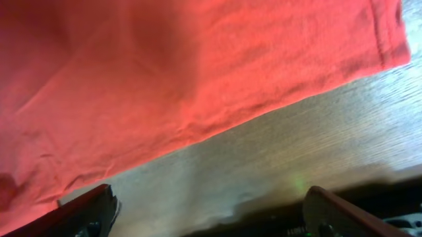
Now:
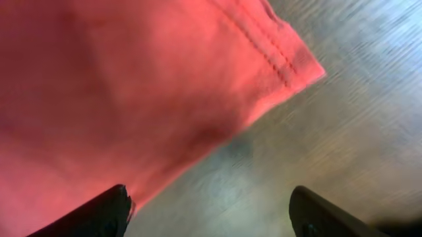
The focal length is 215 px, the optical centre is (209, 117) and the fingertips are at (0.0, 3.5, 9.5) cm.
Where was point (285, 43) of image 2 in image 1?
[395, 37]
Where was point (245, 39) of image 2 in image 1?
[373, 26]
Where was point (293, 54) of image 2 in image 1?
[397, 45]
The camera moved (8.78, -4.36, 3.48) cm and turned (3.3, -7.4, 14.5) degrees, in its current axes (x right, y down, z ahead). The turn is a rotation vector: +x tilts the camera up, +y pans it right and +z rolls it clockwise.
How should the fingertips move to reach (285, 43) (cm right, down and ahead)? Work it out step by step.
Match in image 1: (395, 37)
Lens distortion: small
Corrected for the turn = (395, 37) rotated by (-3.3, 7.4, -14.5) degrees = (415, -10)
Shift in x = 415 - 285 = 130 px
Pixels from centre = 415 - 209 = 206 px
Depth = (focal length * move right - pixels from centre * move ahead) / shift = (215 * 8.78 - 206 * 3.48) / 130 = (1887.7 - 716.88) / 130 = 1170.82 / 130 = 9.0 cm
Right of the camera = (x - centre x) * depth / focal length = (285 - 209) * 9.0 / 215 = 3.2 cm
Down from the camera = (y - centre y) * depth / focal length = (43 - 117) * 9.0 / 215 = -3.1 cm
From the fingertips = (right, down, depth) - fingertips = (3.2, -3.1, 9.0) - (0.0, 3.5, 9.5) = (3.2, -6.6, -0.5) cm
Would the fingertips close on that exact spot? no
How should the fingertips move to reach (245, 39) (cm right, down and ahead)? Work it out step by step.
Match in image 1: (373, 26)
Lens distortion: small
Corrected for the turn = (373, 26) rotated by (-3.3, 7.4, -14.5) degrees = (385, -13)
Shift in x = 385 - 245 = 140 px
Pixels from centre = 385 - 209 = 176 px
Depth = (focal length * move right - pixels from centre * move ahead) / shift = (215 * 8.78 - 176 * 3.48) / 140 = (1887.7 - 612.48) / 140 = 1275.22 / 140 = 9.1 cm
Right of the camera = (x - centre x) * depth / focal length = (245 - 209) * 9.1 / 215 = 1.5 cm
Down from the camera = (y - centre y) * depth / focal length = (39 - 117) * 9.1 / 215 = -3.3 cm
From the fingertips = (right, down, depth) - fingertips = (1.5, -3.3, 9.1) - (0.0, 3.5, 9.5) = (1.5, -6.8, -0.4) cm
Would the fingertips close on that exact spot? no
